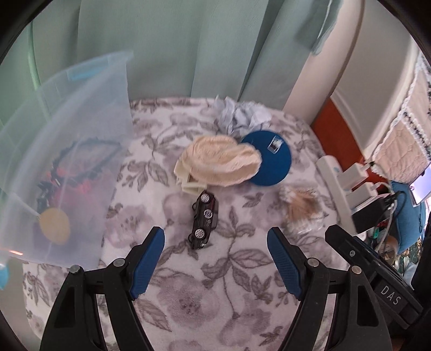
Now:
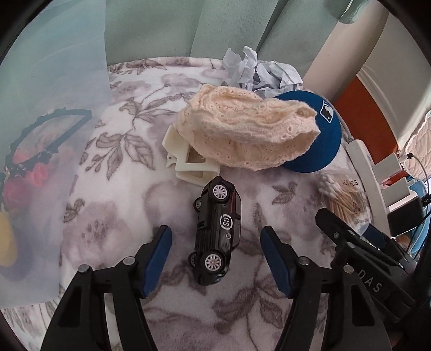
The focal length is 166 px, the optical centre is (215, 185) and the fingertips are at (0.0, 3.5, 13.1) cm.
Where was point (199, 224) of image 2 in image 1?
[194, 217]
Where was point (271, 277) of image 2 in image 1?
[240, 253]
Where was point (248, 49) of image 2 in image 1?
[228, 100]
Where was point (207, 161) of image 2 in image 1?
[199, 181]
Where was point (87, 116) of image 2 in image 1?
[118, 147]
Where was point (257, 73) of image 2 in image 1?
[235, 117]
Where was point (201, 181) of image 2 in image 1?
[197, 193]
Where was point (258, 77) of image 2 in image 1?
[235, 120]
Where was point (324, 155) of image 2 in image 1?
[276, 174]
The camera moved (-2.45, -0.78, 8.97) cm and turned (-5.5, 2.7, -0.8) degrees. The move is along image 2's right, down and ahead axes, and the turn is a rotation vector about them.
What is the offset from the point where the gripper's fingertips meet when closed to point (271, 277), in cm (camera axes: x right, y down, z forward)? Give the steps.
In image 1: (240, 253)
Lens distortion: too large to triangulate
Estimated depth ≈ 11.3 cm
Right of the camera ≈ 4.5 cm
Down from the camera ≈ 7.4 cm
Offset = (right, down, depth) − fingertips = (4.5, 7.4, 11.3) − (0.0, 3.5, 13.1) = (4.5, 3.9, -1.8) cm
Is that point where the fingertips would close? no
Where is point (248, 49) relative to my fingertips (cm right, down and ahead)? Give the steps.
In image 1: (228, 100)
Lens distortion: too large to triangulate
Estimated depth ≈ 13.1 cm
Right of the camera ≈ 3.5 cm
Down from the camera ≈ -14.6 cm
Offset = (right, down, depth) − fingertips = (3.5, -14.6, 13.1) − (0.0, 3.5, 13.1) = (3.5, -18.1, 0.0) cm
Is that point where the fingertips would close? no
